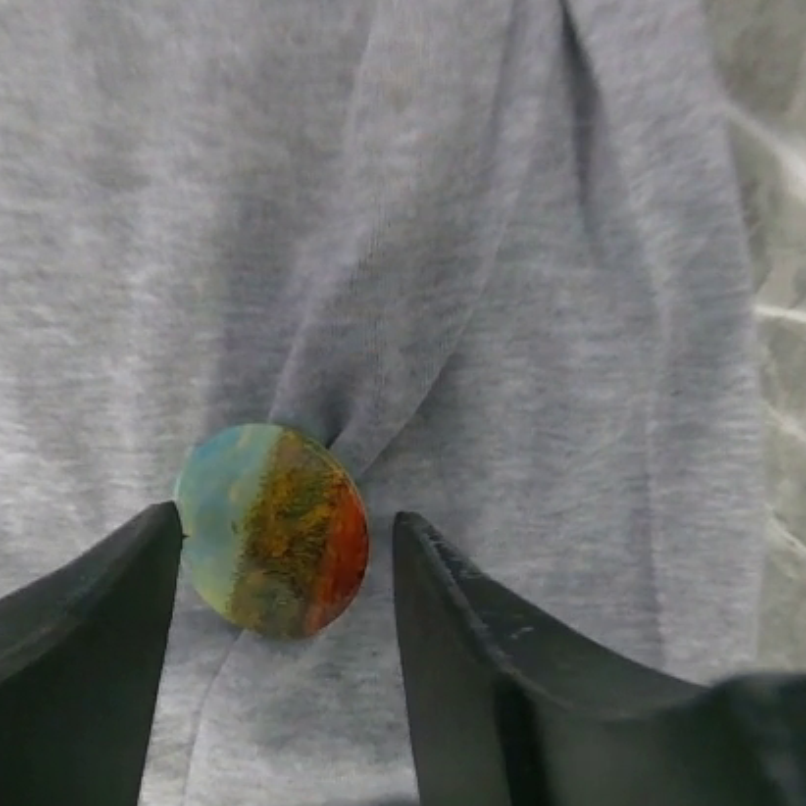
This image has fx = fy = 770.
need to line the fingers up with the grey garment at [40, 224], which way, left or right?
left
From where this photo was taken, how far away is the grey garment, in mm? Just the number.
155
